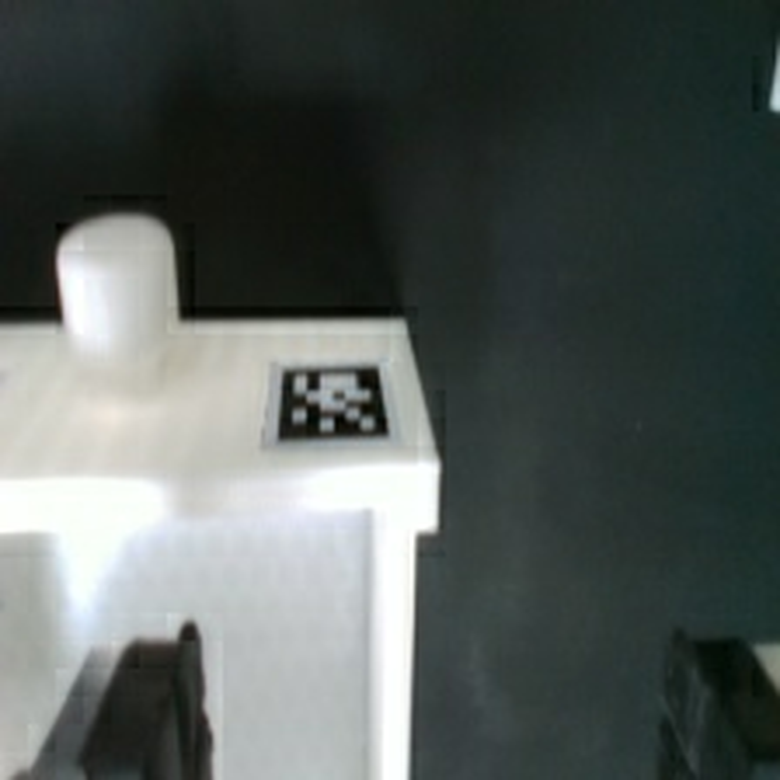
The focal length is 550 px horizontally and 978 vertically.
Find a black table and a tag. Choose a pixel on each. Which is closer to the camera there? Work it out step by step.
Black table: at (593, 349), depth ~ 14.1 cm
Tag: at (332, 405), depth ~ 10.5 cm
Comparison: 10.5 < 14.1
Closer: tag
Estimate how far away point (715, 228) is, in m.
0.14
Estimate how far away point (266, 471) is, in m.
0.09
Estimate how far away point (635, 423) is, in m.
0.15
